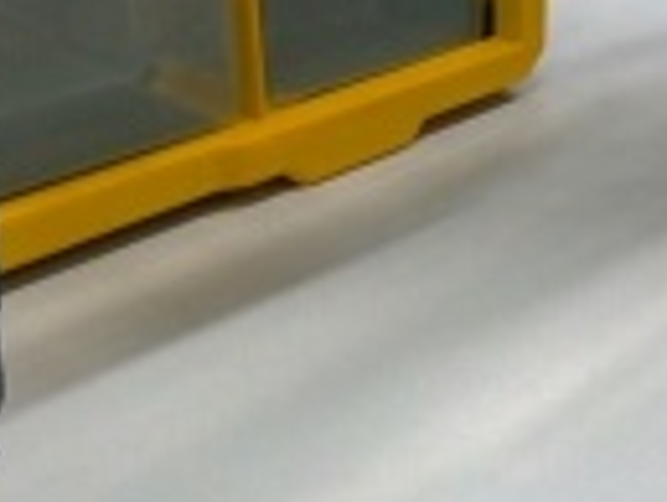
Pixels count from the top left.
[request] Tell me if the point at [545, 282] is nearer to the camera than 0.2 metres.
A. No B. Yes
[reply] A.
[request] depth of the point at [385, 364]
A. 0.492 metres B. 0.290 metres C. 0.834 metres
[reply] B.
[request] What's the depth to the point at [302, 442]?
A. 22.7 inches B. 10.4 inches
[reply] B.
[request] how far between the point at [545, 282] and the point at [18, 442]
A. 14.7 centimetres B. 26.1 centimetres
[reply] A.
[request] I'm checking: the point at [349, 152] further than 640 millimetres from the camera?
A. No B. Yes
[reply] A.
